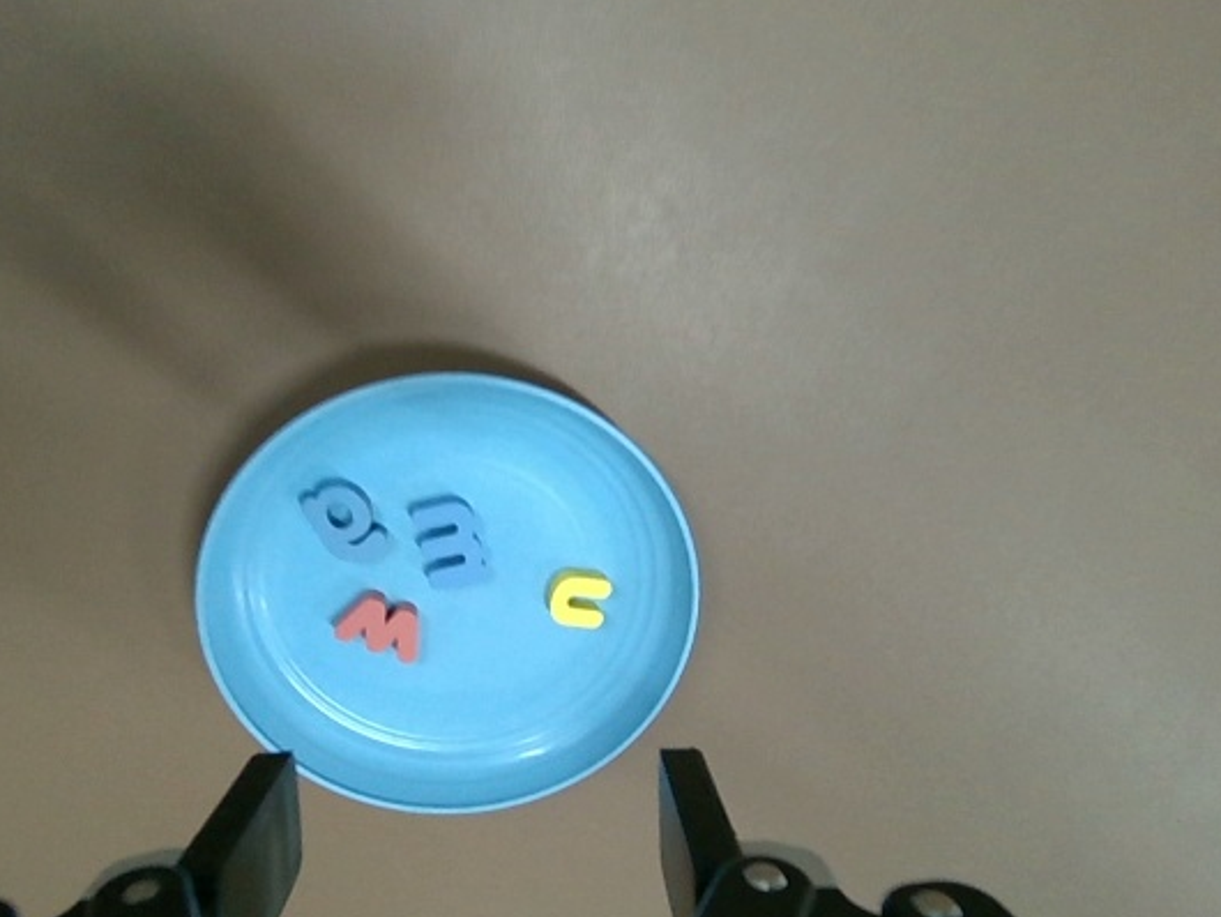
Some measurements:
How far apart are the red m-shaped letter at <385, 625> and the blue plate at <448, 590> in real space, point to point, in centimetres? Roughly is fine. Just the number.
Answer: 3
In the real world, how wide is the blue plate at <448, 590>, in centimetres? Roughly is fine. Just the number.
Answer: 19
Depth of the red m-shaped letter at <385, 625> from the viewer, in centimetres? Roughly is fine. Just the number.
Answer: 36
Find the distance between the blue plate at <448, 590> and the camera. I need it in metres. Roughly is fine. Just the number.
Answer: 0.37
